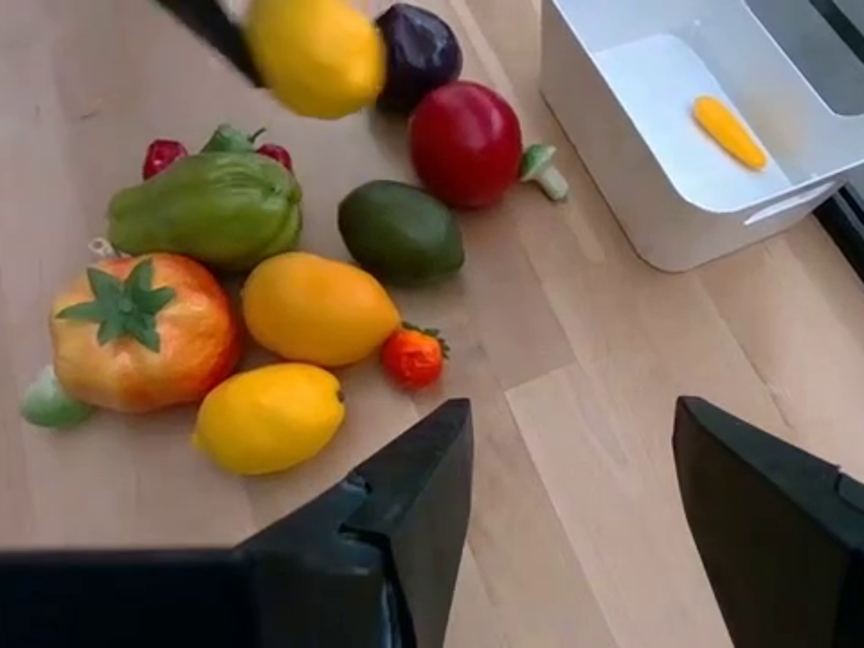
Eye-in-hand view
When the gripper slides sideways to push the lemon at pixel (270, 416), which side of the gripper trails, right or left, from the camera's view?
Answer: right
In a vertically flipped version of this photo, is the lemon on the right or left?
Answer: left
